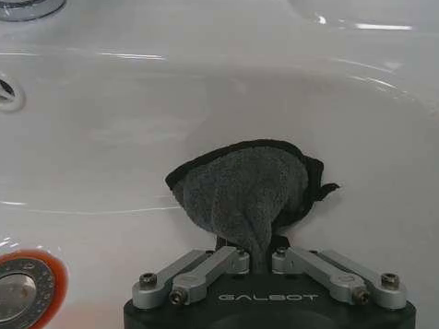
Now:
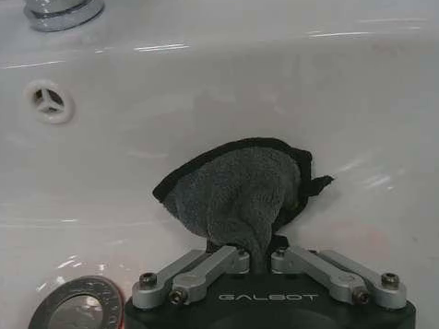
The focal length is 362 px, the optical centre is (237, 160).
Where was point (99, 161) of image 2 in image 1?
[46, 150]
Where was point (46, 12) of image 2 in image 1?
[6, 1]
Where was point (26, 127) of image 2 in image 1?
out of view
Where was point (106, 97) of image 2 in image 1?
[57, 91]
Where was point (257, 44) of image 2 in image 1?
[204, 61]
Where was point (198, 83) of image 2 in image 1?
[146, 89]
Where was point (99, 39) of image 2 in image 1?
[55, 34]
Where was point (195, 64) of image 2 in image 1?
[144, 71]
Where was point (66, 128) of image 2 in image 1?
[16, 115]
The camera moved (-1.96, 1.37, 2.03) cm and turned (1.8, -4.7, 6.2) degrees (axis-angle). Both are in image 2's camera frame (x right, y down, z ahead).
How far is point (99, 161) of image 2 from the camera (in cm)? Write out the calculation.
In image 1: (46, 150)
Lens distortion: small
Without the rotation = (46, 150) rotated by (-1.8, 4.7, -6.2) degrees = (83, 180)
Parallax in y = 180 - 161 = 19 px
Pixels from centre = 180 - 160 = 20 px
Depth = (focal length * move down - pixels from centre * move ahead) / parallax = (362 * 1.37 - 20 * 2.03) / 19 = (495.94 - 40.6) / 19 = 455.34 / 19 = 24.0 cm
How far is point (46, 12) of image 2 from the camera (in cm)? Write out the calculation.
In image 1: (6, 1)
Lens distortion: small
Without the rotation = (6, 1) rotated by (-1.8, 4.7, -6.2) degrees = (34, 44)
Parallax in y = 44 - 12 = 32 px
Pixels from centre = 44 - 160 = -116 px
Depth = (focal length * move down - pixels from centre * move ahead) / parallax = (362 * 1.37 - (-116) * 2.03) / 32 = (495.94 - (-235.48)) / 32 = 731.42 / 32 = 22.9 cm
